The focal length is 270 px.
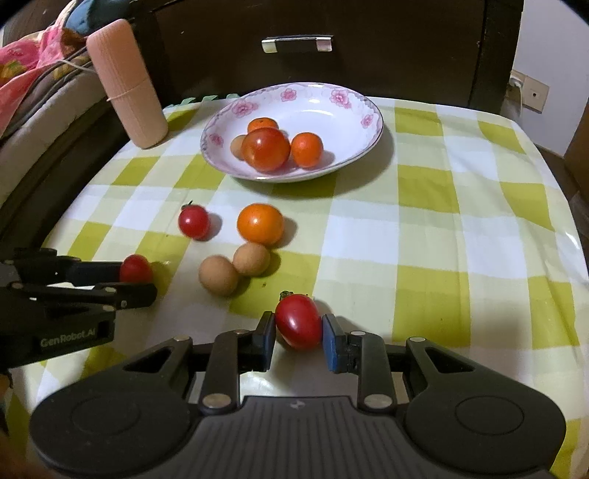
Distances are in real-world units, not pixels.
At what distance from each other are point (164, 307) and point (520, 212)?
32.0 centimetres

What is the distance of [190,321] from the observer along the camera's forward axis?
0.19 metres

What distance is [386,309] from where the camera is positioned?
0.17 m

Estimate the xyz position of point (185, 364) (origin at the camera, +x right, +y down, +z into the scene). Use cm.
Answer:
(-3.5, 3.5, 7.8)

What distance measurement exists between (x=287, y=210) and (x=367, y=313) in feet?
0.36

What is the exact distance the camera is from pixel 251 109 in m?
0.30

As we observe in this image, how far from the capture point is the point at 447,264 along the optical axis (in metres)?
0.18

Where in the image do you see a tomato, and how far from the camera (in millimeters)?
[298, 321], 135 millimeters

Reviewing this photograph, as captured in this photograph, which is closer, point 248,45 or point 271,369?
point 271,369

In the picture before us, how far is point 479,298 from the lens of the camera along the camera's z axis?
16.3 centimetres

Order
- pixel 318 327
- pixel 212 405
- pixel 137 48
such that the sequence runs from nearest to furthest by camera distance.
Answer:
pixel 212 405 < pixel 318 327 < pixel 137 48

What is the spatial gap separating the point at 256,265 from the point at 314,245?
0.159 ft

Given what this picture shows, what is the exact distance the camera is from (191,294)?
0.648 ft

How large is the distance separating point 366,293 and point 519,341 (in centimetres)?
12.4

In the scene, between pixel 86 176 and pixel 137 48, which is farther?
pixel 86 176

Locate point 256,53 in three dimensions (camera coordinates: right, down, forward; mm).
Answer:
(-57, -283, 304)

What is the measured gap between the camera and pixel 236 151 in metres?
0.25

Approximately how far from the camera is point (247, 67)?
12.87 inches
